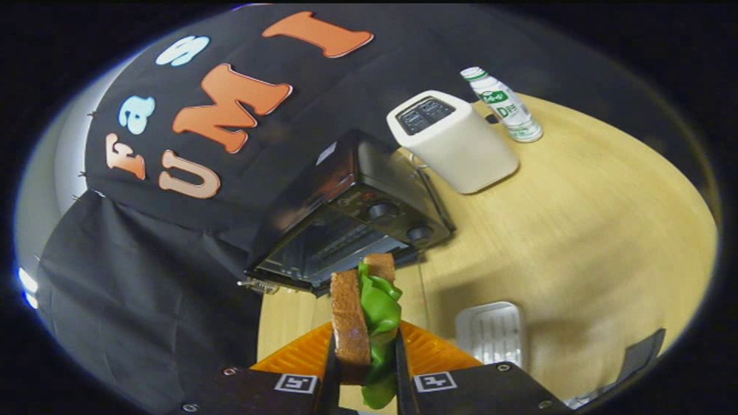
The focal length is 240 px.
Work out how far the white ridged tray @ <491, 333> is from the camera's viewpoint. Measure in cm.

20.5 centimetres

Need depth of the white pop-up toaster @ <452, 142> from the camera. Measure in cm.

30.4 centimetres

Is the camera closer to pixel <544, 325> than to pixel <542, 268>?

yes

